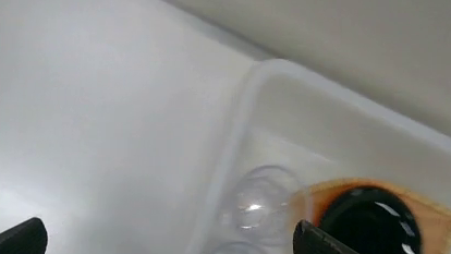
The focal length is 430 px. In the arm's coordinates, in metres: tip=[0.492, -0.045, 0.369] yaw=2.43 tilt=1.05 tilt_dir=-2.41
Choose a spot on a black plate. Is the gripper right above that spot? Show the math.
Black plate: pixel (366, 217)
Spot straight below the gripper: (113, 238)
Gap right in the image ≈ 0.304 m
Gap up in the image ≈ 0.029 m
Image right, in the arm's axes = (cos(yaw), sin(yaw)) = (cos(2.43), sin(2.43)) = (-0.757, 0.653)
Image up, in the arm's axes = (-sin(yaw), cos(yaw)) = (-0.653, -0.757)
Move = gap right × image right + gap up × image up = 0.304 × (-0.757, 0.653) + 0.029 × (-0.653, -0.757) = (-0.249, 0.177) m
Goal = tip + move = (0.492, -0.045) + (-0.249, 0.177) = (0.243, 0.132) m
Length of the move = √((-0.249)² + 0.177²) = 0.305 m
Lined up (within 0.02 m)? 0.305 ≥ 0.02, so no
